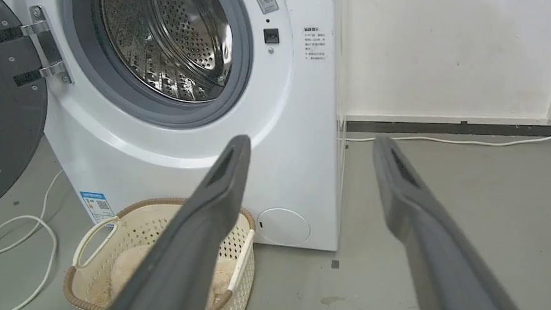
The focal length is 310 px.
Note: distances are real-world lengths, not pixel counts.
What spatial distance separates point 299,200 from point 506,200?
22.60 inches

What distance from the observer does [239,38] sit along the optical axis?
1.531ft

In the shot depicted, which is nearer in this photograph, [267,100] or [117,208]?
[267,100]

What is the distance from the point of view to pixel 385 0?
840mm

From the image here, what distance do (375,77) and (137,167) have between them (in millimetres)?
746

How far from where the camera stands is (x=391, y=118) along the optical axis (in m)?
1.049

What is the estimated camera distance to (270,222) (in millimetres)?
668

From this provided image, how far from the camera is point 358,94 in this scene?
1.033 metres

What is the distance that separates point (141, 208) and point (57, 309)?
0.868ft

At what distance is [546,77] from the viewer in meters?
0.841

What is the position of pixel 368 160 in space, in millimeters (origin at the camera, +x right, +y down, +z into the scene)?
(298, 16, 978)

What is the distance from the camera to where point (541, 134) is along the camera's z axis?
3.064ft

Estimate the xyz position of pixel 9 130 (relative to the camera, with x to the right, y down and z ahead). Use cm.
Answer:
(-45.2, -4.2, 54.7)

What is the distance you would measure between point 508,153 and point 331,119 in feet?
2.520

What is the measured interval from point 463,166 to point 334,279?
54.7cm

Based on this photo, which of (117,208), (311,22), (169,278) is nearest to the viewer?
(169,278)

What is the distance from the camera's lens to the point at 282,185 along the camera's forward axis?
23.51 inches

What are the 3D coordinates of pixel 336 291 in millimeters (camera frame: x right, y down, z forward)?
(123, 274, 638)

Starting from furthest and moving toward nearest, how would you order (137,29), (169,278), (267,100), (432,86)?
(432,86) → (137,29) → (267,100) → (169,278)

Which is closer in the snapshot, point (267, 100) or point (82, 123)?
point (267, 100)

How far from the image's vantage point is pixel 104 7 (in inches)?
22.84

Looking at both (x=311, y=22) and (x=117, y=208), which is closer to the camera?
(x=311, y=22)

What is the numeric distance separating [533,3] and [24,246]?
4.944 feet
